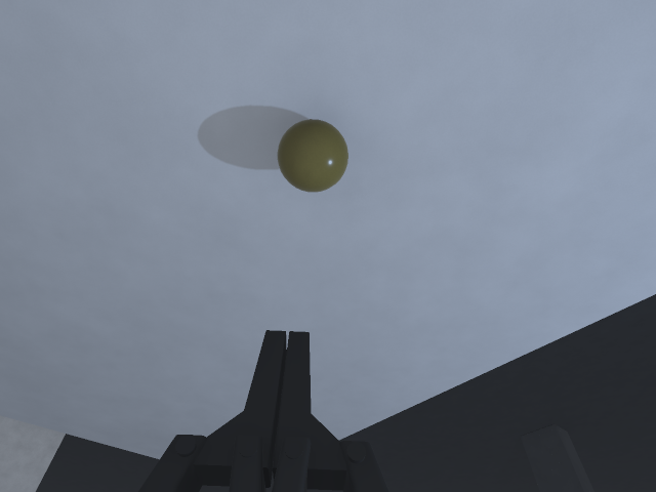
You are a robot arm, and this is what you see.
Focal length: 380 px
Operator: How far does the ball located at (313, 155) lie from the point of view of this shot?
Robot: Maybe 7.6 inches.
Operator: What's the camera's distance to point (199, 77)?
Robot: 8.0 inches, roughly.
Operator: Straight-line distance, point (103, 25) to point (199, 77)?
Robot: Just about 1.9 inches.
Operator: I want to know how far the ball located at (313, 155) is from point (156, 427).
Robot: That's roughly 18.4 inches.
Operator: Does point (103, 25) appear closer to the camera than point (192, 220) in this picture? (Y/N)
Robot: Y
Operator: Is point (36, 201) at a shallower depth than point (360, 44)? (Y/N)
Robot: N
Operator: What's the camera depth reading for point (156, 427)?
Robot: About 19.4 inches.
